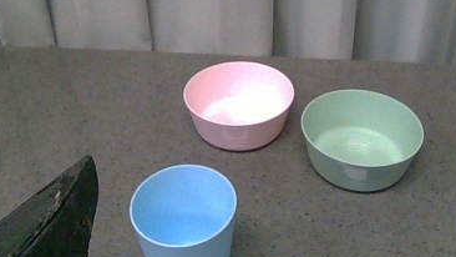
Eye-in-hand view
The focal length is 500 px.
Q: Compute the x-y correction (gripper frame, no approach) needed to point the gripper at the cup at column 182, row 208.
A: 6.5 centimetres to the left / 24.0 centimetres down.
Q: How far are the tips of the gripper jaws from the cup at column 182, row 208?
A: Around 32.7 centimetres.
